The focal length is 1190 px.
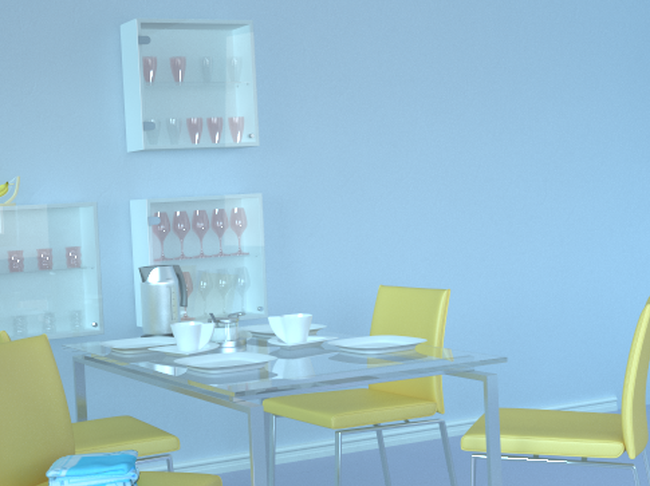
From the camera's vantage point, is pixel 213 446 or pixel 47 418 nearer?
pixel 47 418

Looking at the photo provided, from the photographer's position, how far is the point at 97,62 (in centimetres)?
411

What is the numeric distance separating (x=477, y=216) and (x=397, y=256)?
424 mm

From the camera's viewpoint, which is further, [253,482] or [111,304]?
[111,304]

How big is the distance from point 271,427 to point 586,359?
6.68ft

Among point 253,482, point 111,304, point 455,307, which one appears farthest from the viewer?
point 455,307

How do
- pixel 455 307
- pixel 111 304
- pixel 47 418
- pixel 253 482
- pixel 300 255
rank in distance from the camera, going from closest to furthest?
pixel 253 482 → pixel 47 418 → pixel 111 304 → pixel 300 255 → pixel 455 307

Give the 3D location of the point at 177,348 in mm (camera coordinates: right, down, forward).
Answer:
(-401, 289, 3218)

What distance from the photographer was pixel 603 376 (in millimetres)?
5324

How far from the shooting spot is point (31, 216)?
3829 mm

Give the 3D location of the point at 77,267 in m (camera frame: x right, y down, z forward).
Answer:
(-0.83, 0.08, 3.91)

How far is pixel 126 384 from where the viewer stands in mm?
4177

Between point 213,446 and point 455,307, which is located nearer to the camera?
point 213,446

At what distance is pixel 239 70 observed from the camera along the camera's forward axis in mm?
4221

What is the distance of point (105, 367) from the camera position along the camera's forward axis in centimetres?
331

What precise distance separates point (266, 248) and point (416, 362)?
167cm

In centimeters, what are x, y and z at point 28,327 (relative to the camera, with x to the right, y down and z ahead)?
(-97, 28, 383)

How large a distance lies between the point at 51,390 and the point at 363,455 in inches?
80.0

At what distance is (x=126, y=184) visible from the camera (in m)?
4.17

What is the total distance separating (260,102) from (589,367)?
1.92 meters

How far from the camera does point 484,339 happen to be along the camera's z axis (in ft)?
16.4

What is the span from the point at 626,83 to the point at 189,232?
7.46 ft

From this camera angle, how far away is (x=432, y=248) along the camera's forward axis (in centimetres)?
485
